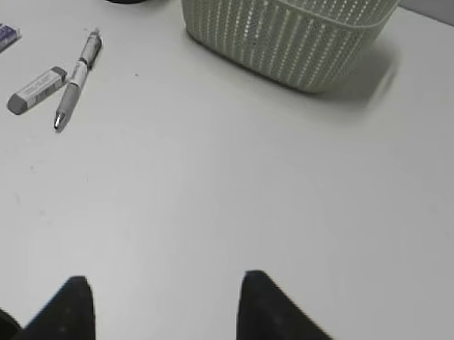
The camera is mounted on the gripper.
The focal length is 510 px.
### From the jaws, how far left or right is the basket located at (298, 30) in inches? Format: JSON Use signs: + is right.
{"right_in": 4.7}

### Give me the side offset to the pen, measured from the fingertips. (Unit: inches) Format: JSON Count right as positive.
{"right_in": -3.1}

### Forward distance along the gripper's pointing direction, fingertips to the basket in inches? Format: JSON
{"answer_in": 14.7}

